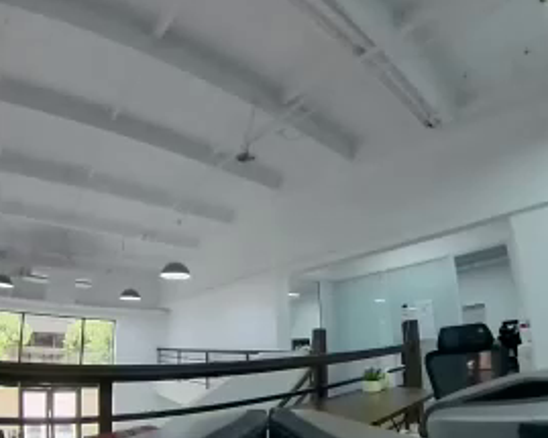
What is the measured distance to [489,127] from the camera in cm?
322.7

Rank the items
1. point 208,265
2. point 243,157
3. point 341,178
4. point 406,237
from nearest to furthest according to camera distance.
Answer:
point 243,157 < point 406,237 < point 341,178 < point 208,265

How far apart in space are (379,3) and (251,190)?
3686 millimetres

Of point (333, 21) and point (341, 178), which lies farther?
point (341, 178)

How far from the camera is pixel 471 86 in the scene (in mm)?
3078

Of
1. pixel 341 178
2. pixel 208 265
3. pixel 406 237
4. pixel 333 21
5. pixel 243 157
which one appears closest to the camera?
pixel 333 21

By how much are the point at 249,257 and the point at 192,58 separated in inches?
146.95

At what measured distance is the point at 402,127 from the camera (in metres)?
3.977

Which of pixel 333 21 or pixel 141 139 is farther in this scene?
pixel 141 139

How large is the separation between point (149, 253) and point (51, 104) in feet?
13.945

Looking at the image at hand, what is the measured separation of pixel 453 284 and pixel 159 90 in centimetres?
521.3

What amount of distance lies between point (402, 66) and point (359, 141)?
1.657m

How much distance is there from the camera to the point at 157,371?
125.2cm

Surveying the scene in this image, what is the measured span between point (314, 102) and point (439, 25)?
1.600 metres

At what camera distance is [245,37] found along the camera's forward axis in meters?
2.769

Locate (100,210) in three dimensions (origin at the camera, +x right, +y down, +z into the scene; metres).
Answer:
(-3.269, -0.227, 5.404)

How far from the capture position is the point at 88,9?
215.8 cm

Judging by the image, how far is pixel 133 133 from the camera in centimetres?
373.0

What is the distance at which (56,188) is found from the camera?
448.9 centimetres

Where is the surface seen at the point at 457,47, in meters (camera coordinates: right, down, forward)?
(1.763, -1.723, 2.633)

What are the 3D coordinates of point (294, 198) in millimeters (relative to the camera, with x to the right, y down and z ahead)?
(351, -358, 5335)

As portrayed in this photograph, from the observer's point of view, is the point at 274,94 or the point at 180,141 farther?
the point at 180,141

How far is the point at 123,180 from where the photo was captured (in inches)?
192.55
